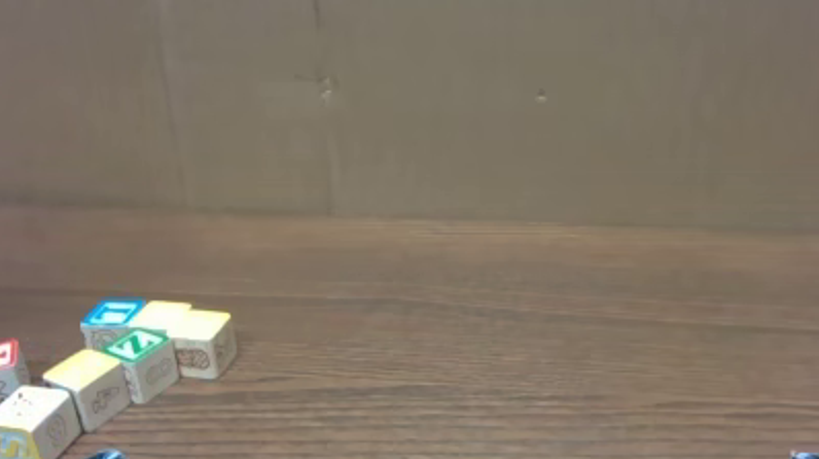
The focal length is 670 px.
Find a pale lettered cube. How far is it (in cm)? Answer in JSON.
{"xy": [31, 425], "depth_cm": 33.3}
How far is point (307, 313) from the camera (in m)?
0.481
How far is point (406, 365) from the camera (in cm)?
42.7
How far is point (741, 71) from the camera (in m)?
0.552
